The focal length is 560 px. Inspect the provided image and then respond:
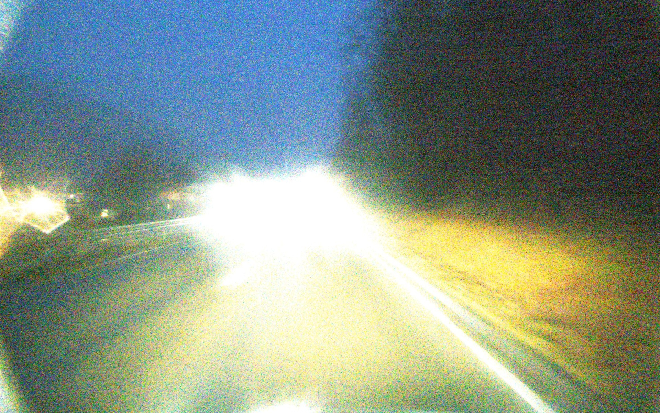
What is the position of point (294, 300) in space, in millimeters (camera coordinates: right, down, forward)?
(-645, 1481, 8832)

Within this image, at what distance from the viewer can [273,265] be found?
13.7m

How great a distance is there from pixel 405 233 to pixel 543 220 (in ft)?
38.2

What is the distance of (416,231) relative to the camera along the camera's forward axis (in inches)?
944

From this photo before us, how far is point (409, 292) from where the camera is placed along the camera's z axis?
9761 mm

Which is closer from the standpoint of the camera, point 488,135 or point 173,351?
point 173,351

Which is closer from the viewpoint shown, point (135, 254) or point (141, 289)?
point (141, 289)

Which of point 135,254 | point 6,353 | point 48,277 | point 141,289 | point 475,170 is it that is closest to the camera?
point 6,353

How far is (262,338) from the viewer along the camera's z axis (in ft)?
21.0

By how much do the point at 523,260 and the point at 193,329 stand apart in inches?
272

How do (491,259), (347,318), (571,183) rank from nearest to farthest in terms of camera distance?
(347,318) < (491,259) < (571,183)

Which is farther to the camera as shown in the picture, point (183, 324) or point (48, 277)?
point (48, 277)

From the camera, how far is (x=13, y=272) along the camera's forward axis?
1103cm

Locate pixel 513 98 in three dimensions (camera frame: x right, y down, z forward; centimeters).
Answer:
(597, -333, 1864)

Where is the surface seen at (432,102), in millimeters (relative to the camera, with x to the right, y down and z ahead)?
(4827, -4755, 27513)

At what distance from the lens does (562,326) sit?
670 cm

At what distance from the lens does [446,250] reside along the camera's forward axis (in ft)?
51.5

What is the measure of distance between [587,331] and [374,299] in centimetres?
348

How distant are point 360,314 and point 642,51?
8152 millimetres

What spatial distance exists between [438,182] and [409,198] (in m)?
7.84

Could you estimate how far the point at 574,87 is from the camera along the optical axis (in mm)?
15441

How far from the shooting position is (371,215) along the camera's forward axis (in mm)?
44433

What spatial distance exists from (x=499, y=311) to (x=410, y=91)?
70.7 feet
